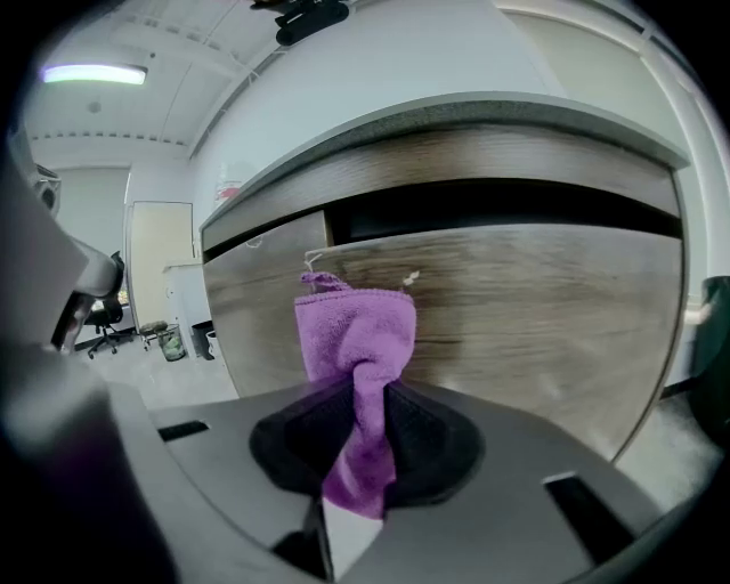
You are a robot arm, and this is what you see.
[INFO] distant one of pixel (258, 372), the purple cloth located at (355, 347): pixel (258, 372)
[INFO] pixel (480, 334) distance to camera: 3.6 inches
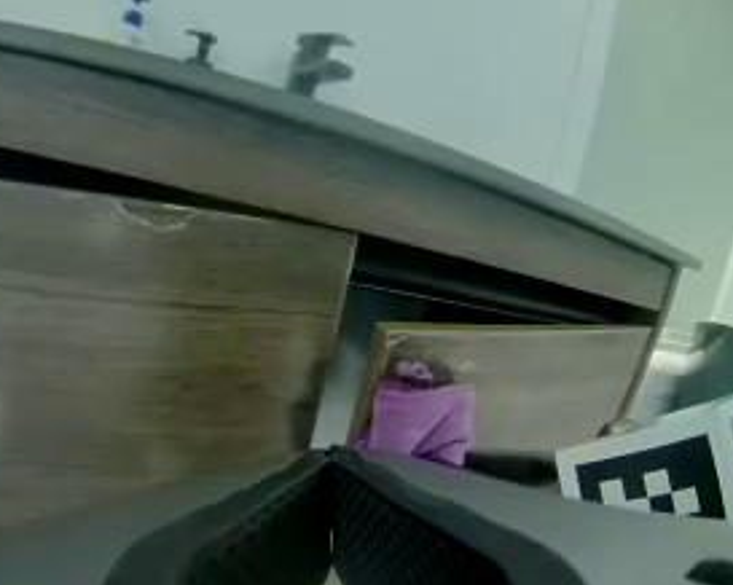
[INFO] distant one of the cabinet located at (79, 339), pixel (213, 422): pixel (213, 422)
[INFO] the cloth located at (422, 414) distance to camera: 9.8 inches
